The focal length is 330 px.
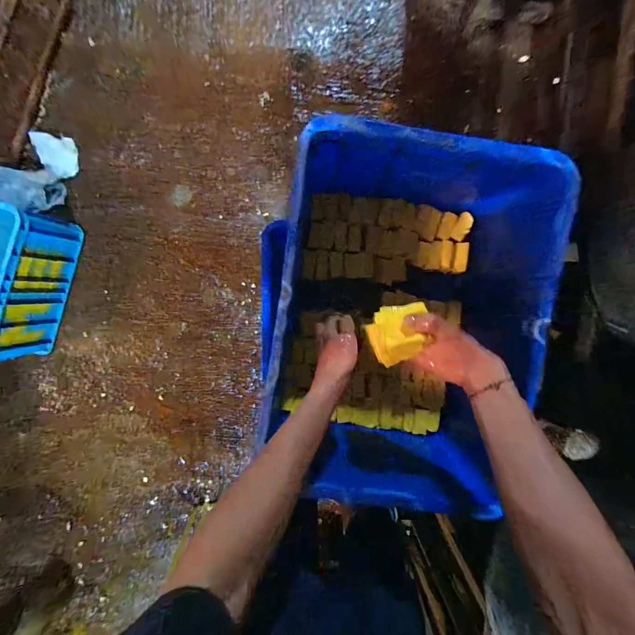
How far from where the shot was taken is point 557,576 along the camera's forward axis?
0.894 ft

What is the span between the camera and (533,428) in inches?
13.30

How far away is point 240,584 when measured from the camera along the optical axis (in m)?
0.256

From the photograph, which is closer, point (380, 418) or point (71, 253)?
point (380, 418)

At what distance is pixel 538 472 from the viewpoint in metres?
0.313

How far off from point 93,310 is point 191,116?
0.748 metres

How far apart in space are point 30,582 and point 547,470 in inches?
70.89

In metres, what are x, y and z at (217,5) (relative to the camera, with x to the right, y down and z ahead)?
(-0.337, -1.047, 1.106)

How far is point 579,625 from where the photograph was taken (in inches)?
9.97

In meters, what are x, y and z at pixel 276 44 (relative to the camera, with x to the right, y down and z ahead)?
(-0.138, -0.912, 1.102)

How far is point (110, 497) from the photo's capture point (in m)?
1.208

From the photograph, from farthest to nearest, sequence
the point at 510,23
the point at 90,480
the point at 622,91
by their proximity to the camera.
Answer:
the point at 90,480
the point at 510,23
the point at 622,91

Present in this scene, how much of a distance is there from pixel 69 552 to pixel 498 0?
2302 mm

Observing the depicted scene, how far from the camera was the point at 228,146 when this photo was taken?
1.127m

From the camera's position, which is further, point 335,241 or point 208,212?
point 208,212

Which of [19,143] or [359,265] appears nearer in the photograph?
[359,265]

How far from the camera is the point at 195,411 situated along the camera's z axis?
1.190 meters

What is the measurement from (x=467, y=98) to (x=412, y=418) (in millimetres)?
1215

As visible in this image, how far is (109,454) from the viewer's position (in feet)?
3.904

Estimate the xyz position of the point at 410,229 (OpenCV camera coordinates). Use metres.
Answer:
(0.172, -0.162, 0.606)

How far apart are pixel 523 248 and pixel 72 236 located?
133.0cm

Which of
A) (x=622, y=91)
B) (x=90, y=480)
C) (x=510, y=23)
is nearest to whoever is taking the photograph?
(x=622, y=91)

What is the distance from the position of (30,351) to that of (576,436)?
1.453m
